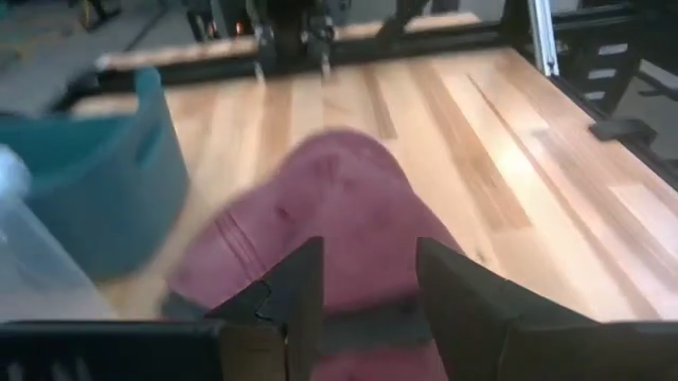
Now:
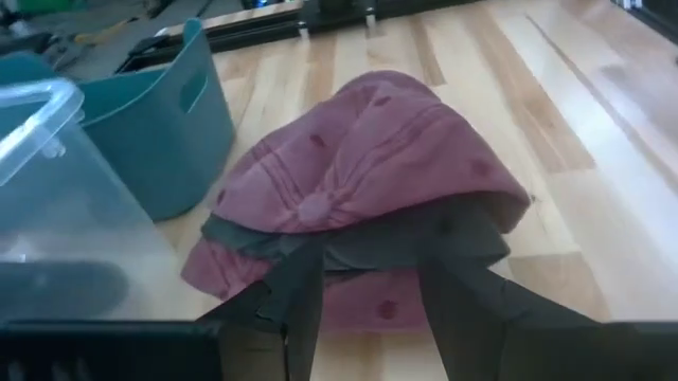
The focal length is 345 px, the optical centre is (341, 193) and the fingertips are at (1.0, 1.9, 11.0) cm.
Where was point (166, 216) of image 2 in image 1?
[106, 276]
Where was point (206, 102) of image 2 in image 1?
[161, 156]
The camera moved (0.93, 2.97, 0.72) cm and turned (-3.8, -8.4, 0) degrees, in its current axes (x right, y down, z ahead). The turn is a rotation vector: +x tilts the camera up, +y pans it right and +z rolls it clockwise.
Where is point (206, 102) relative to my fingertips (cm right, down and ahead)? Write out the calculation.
Same point in image 1: (161, 156)
Lens distortion: small
With the camera's turn undone = (161, 156) rotated by (3.8, 8.4, 0) degrees = (220, 136)
Parallax in y = 136 - 102 = 34 px
Pixels from centre = 136 - 193 = -57 px
Depth = (focal length * move down - pixels from centre * move ahead) / parallax = (345 * 2.97 - (-57) * 0.72) / 34 = (1024.65 - (-41.04)) / 34 = 1065.69 / 34 = 31.3 cm
Right of the camera ≈ -12.3 cm
Down from the camera ≈ -8.4 cm
Offset = (right, down, depth) - fingertips = (-12.3, -8.4, 31.3) - (1.0, 1.9, 11.0) = (-13.3, -10.3, 20.3) cm
Would the fingertips close on that exact spot? no
